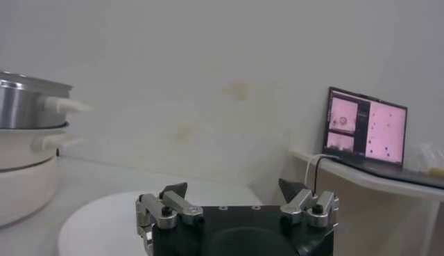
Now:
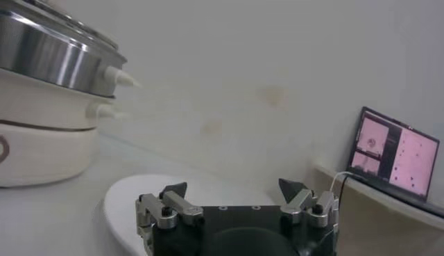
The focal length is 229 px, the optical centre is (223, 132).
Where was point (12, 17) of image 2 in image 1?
out of view
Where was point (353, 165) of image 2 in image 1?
[328, 146]
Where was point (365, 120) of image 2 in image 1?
[334, 99]
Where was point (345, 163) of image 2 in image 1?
[320, 144]
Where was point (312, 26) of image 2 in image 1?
[266, 17]
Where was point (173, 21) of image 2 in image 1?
[126, 34]
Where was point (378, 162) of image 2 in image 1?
[352, 138]
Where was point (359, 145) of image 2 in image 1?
[331, 125]
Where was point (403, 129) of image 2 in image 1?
[371, 103]
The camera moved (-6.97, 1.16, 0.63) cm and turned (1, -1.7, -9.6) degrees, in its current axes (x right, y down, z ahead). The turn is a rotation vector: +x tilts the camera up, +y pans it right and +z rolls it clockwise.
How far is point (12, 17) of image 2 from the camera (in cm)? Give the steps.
Same point in image 1: out of view, so can't triangulate
Depth by eye ≈ 24.4 cm
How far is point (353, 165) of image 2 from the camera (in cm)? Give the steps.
Same point in image 1: (328, 146)
Lens distortion: small
With the camera's turn undone = (328, 146) rotated by (-1, 1.7, 9.6) degrees = (332, 168)
Shift in x = 332 - 353 = -21 px
Pixels from centre = 332 - 223 = 109 px
Depth = (focal length × move right - pixels from centre × move ahead) / shift = (229 × (-6.97) - 109 × 0.63) / (-21) = (-1596.13 - 68.67) / (-21) = -1664.8 / (-21) = 79.3 cm
